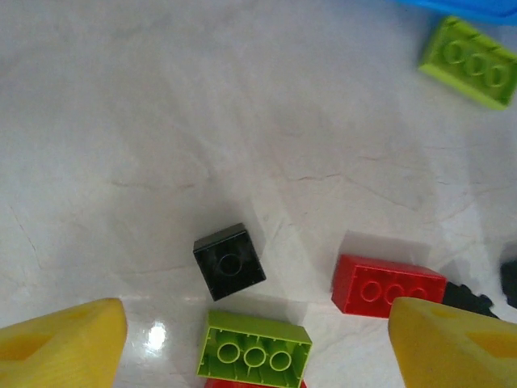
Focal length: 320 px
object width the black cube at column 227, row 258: 32 millimetres
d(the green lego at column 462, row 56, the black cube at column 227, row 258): 186 millimetres
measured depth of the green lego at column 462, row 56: 191 millimetres
